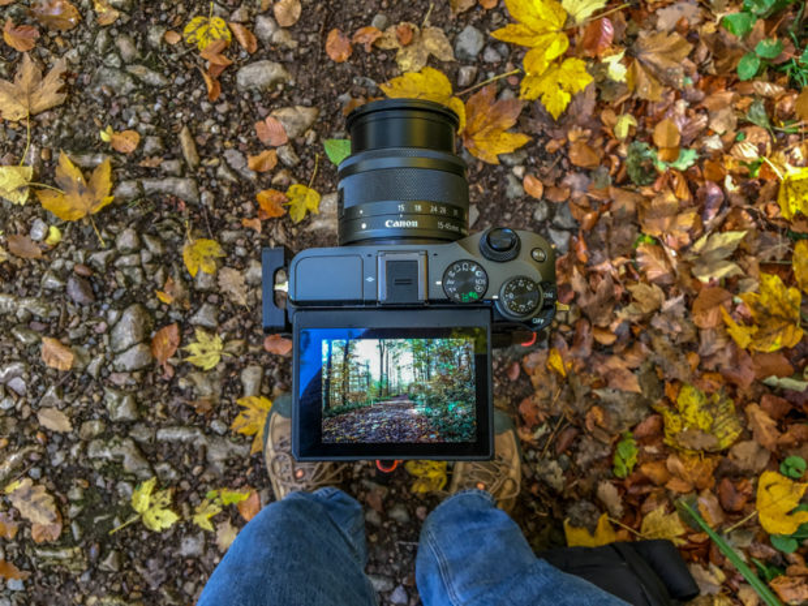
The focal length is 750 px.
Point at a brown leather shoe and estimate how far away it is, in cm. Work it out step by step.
Pixel: (287, 463)
Edge pixels: (267, 416), (312, 490)
Apparent size = √((312 − 267)² + (490 − 416)²) = 87 px
Actual size ≈ 10.8 cm
Depth = focal length × actual size ÷ apparent size = 750 × 10.8 ÷ 87 = 93.1 cm
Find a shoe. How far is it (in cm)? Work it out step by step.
Pixel: (495, 468)
Edge pixels: (484, 489), (512, 421)
Apparent size = √((512 − 484)² + (489 − 421)²) = 74 px
Actual size ≈ 9.2 cm
Depth = focal length × actual size ÷ apparent size = 750 × 9.2 ÷ 74 = 93.2 cm
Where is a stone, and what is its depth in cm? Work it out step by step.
Pixel: (173, 188)
Edge pixels: (141, 183), (198, 192)
Apparent size = √((198 − 141)² + (192 − 183)²) = 58 px
Actual size ≈ 7.7 cm
Depth = focal length × actual size ÷ apparent size = 750 × 7.7 ÷ 58 = 99.6 cm
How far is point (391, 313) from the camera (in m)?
0.711
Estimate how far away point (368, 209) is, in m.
0.728
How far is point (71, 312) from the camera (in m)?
0.977
